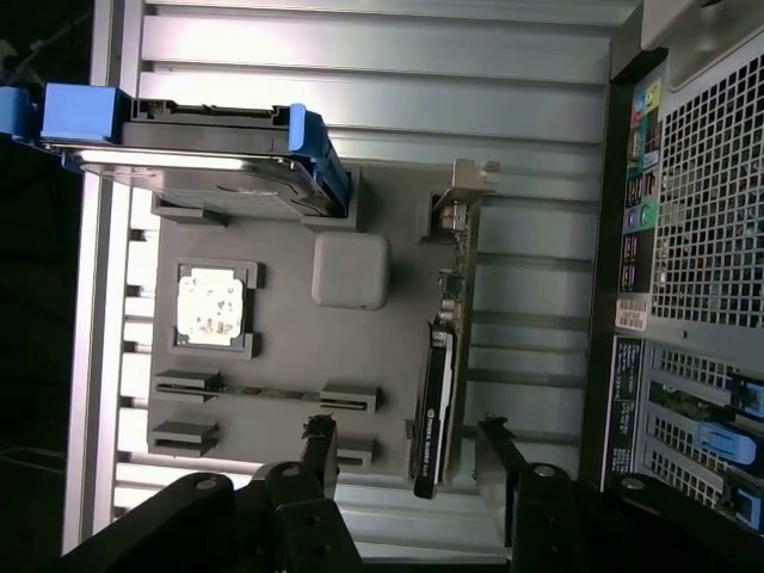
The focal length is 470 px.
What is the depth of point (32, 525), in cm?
123.0
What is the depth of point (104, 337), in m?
0.331
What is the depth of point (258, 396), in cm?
29.5
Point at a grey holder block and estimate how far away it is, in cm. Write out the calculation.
Location: (338, 396)
Endpoints: (320, 395), (377, 401)
Apparent span = sqrt((377 - 320)^2 + (401 - 395)^2) = 57 px
Physical span ≈ 3.6 cm
Depth = focal length * physical span / apparent span = 470 * 3.6 / 57 = 29.7 cm
